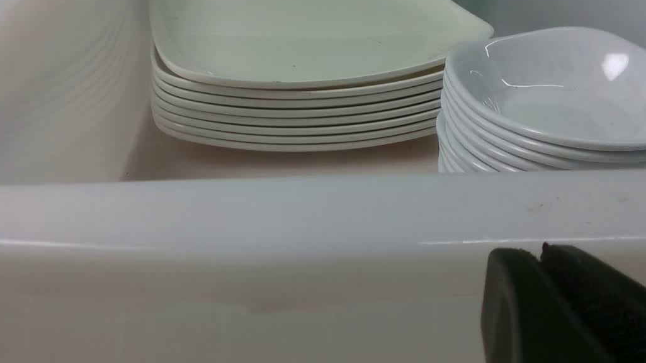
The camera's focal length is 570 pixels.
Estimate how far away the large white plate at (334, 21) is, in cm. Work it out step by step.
True size ≈ 23.8 cm
Edge pixels: (152, 33), (466, 10)
Apparent size = √((466 − 152)² + (33 − 10)²) = 315 px
Depth = focal length × true size / apparent size = 570 × 23.8 / 315 = 43.1 cm
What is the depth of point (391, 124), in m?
0.377
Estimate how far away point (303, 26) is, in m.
0.468
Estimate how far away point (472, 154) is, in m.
0.289
